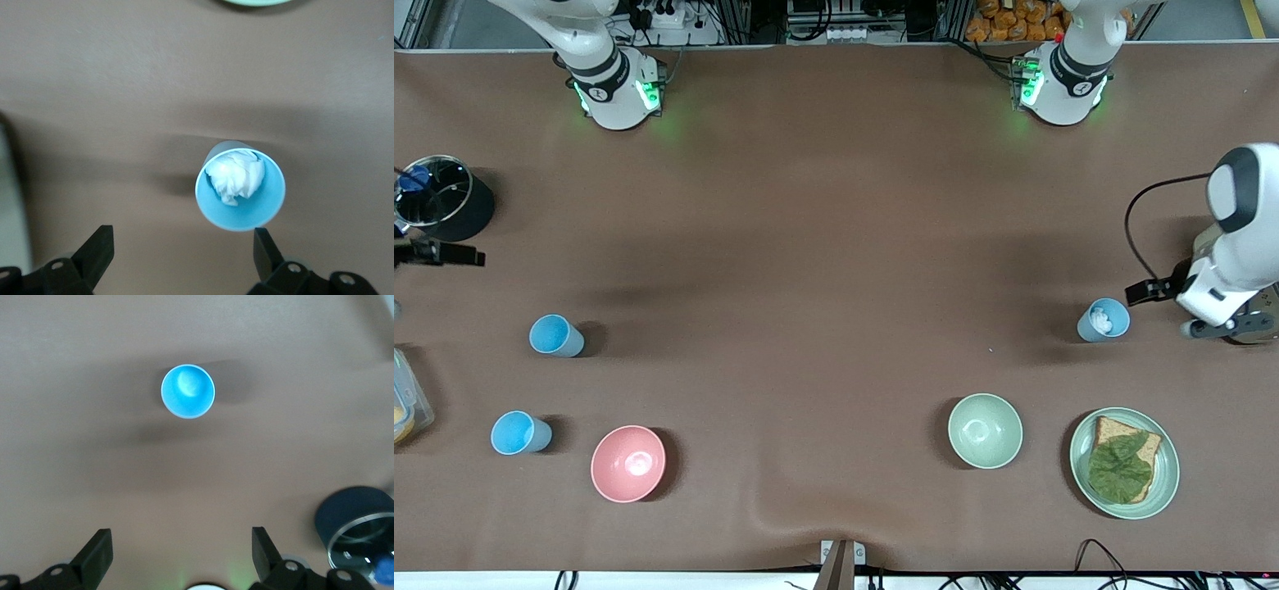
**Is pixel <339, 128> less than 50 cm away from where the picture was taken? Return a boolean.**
True

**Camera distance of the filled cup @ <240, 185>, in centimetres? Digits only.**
24.8

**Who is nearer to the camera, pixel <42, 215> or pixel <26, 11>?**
pixel <26, 11>

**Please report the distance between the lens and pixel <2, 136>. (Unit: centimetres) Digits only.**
26.7

